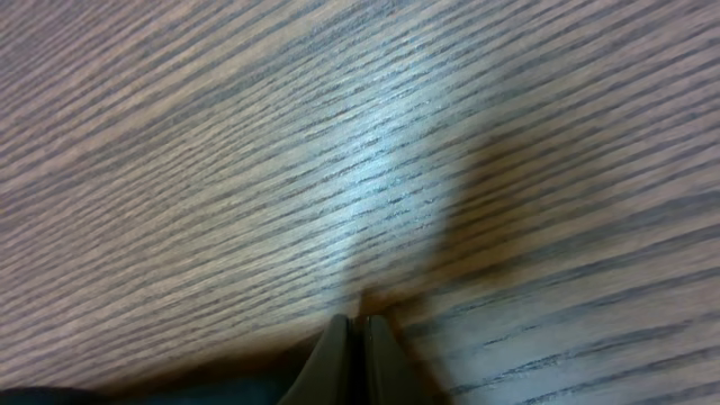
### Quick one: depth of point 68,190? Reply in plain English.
From where the picture was taken, point 68,190 is about 0.139 meters away.

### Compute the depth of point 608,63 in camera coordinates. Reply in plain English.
Point 608,63 has a depth from the camera of 0.094 meters.

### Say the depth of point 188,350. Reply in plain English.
The estimated depth of point 188,350 from the camera is 0.135 meters.

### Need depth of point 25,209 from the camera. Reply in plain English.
The distance between the lens and point 25,209 is 0.146 meters.

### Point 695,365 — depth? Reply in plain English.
From the viewpoint of this photo, point 695,365 is 0.097 meters away.

